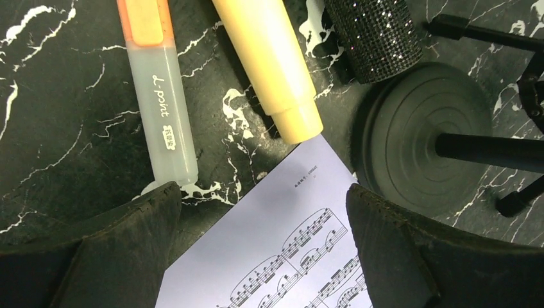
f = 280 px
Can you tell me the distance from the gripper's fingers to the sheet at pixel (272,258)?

64mm

